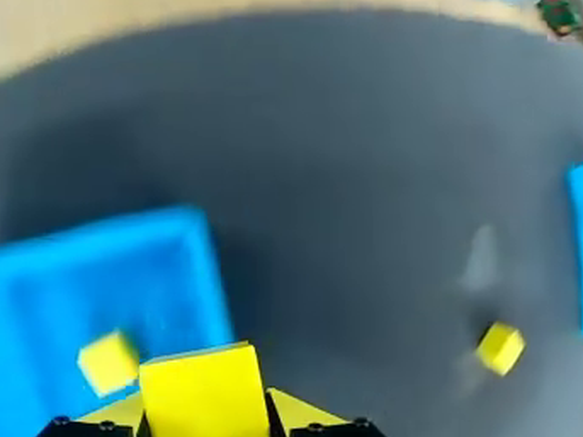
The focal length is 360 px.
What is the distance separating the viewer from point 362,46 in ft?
0.934

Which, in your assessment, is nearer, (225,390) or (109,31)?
(225,390)

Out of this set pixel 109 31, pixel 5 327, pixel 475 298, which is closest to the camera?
pixel 5 327

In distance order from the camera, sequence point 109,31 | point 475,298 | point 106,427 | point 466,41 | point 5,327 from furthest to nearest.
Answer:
point 466,41
point 475,298
point 109,31
point 5,327
point 106,427

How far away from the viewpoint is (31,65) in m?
0.213

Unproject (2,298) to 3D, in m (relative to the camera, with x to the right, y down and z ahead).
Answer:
(-0.206, 0.054, 0.192)

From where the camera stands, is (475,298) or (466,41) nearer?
(475,298)

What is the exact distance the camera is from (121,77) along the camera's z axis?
0.232 meters

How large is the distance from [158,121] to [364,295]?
20.0cm

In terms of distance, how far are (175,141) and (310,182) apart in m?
0.101

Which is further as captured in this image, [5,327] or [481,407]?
[481,407]

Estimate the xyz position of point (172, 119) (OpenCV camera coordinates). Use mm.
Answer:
(-82, -72, 240)

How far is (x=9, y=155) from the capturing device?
0.675 ft

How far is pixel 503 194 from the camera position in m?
0.317

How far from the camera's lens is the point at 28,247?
0.493 feet

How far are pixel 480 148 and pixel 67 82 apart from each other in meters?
0.364

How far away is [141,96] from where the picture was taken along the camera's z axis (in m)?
0.236

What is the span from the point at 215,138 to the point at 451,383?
0.299 meters

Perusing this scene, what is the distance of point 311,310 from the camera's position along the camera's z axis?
25.8 centimetres

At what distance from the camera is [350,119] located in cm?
27.6

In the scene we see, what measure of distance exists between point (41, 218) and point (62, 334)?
8.7cm

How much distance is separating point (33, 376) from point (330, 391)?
235 mm

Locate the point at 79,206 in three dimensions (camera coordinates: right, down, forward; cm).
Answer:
(-14.7, -1.1, 21.9)
